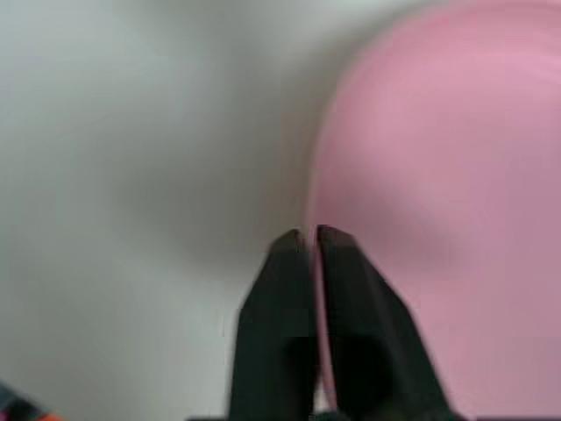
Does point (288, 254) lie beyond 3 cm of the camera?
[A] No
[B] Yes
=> [B] Yes
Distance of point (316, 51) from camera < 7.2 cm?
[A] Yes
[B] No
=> [B] No
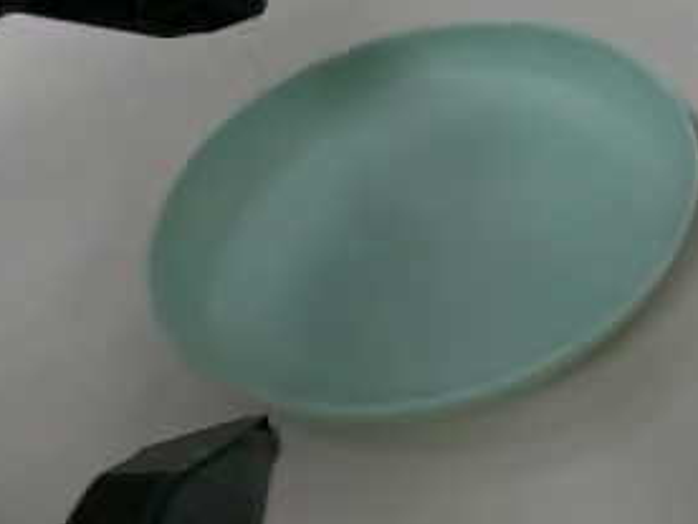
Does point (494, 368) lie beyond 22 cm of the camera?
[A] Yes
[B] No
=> [A] Yes
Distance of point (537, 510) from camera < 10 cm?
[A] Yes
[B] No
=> [B] No
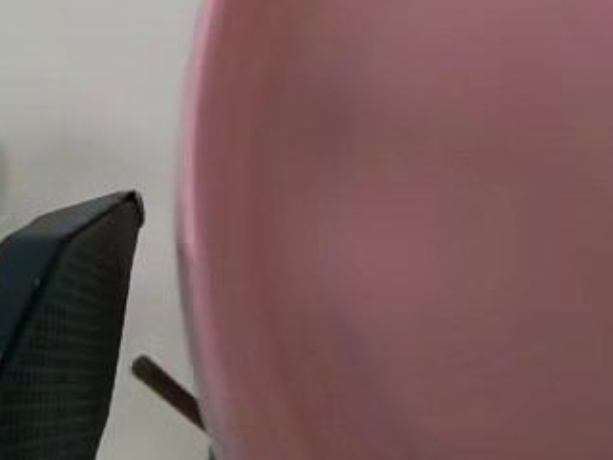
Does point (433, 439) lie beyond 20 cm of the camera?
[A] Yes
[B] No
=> [B] No
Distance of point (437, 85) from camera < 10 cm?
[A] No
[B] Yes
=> [A] No
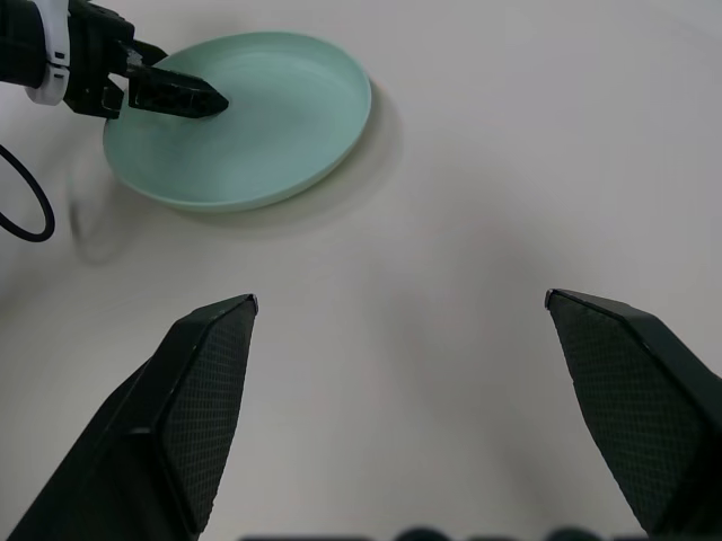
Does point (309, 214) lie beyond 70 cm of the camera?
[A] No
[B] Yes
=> [A] No
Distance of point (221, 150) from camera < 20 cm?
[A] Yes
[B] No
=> [B] No
